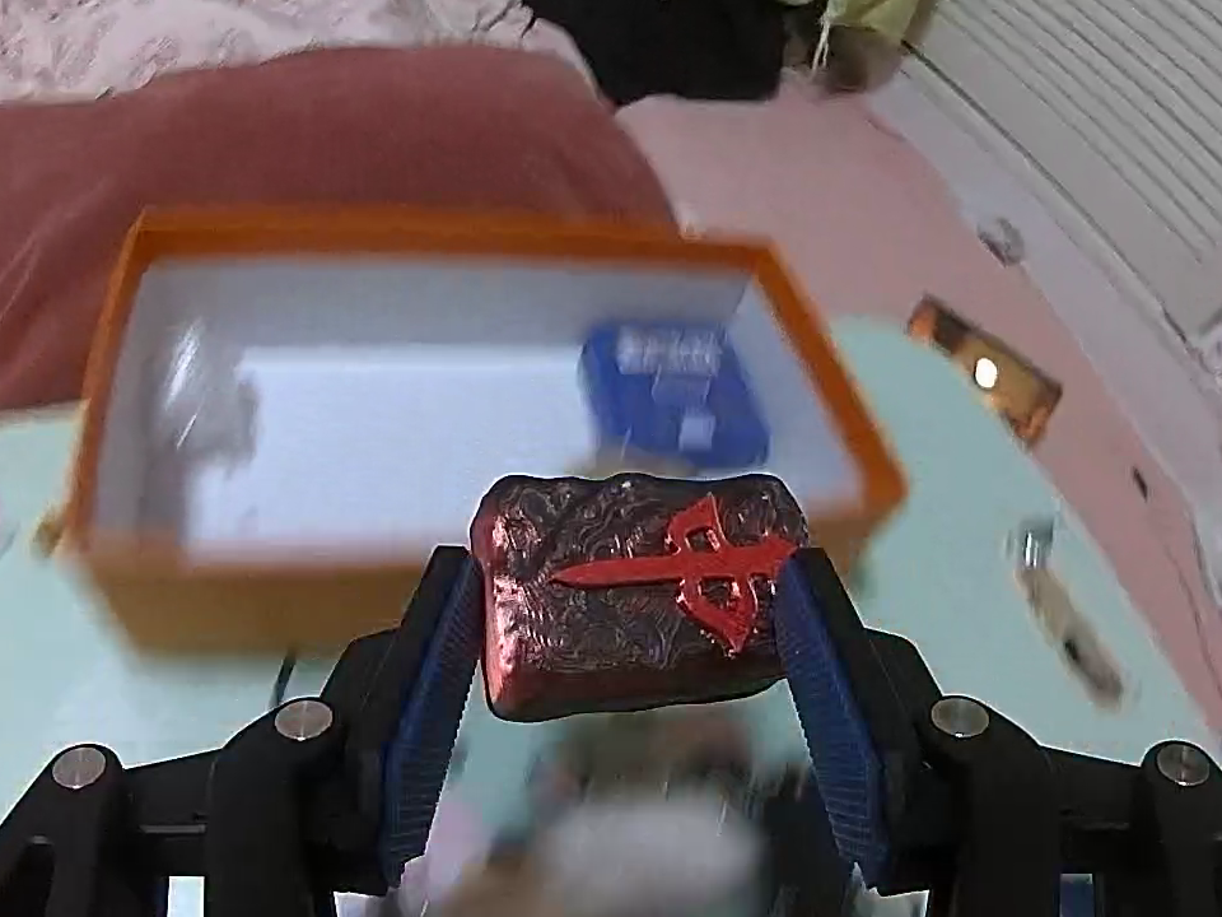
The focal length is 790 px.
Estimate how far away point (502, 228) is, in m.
0.274
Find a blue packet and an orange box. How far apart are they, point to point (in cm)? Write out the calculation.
Blue packet: at (674, 380), depth ≈ 29.2 cm
Orange box: at (243, 597), depth ≈ 17.0 cm
Offset across the image ≈ 12.3 cm
Depth offset = 29.2 - 17.0 = 12.2 cm
Distance = sqrt(offset across the image^2 + depth offset^2) = sqrt(12.3^2 + 12.2^2) = 17.3 cm
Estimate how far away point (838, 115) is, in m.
0.992
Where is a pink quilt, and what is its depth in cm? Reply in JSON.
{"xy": [28, 29], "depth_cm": 54.2}
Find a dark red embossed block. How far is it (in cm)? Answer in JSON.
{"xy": [639, 590], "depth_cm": 11.8}
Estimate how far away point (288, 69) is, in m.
0.315
